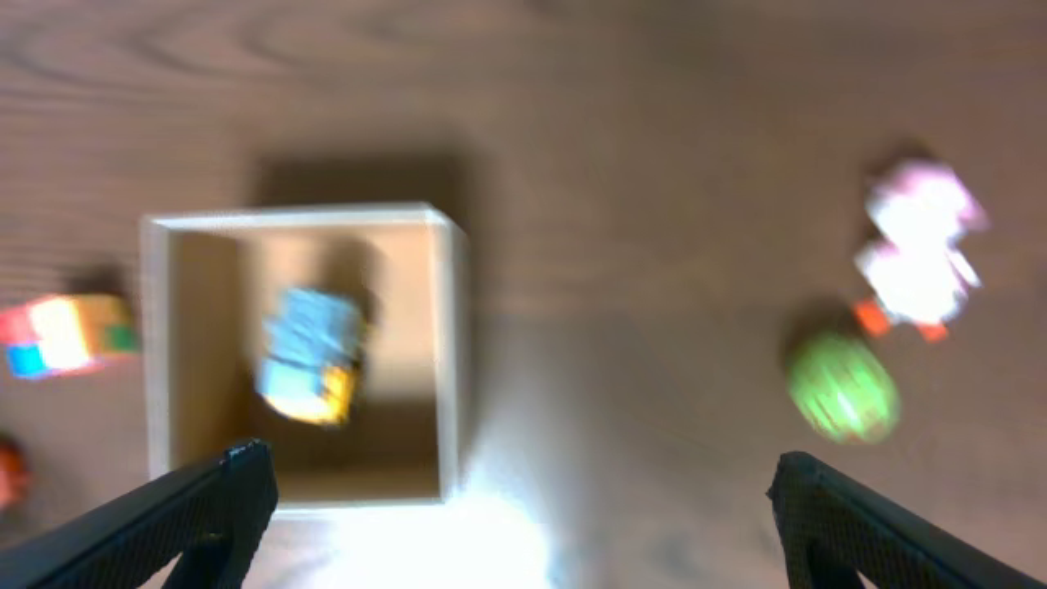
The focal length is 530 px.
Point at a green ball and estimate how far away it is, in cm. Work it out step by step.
Position in the image: (841, 385)
Endpoints: (806, 419), (881, 363)
Span in the image = √((881 − 806)² + (419 − 363)²) = 94 px
Actual span ≈ 6.3 cm
Depth = focal length × actual span / span in the image = 530 × 6.3 / 94 = 35.5 cm
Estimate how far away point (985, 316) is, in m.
0.42
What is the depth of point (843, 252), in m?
0.42
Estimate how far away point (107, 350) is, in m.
0.41
